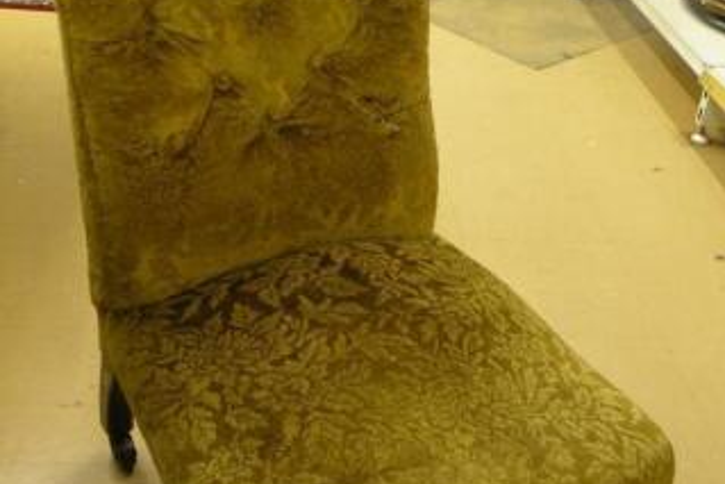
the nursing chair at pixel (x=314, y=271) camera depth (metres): 1.7
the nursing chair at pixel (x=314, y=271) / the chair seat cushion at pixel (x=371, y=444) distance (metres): 0.3
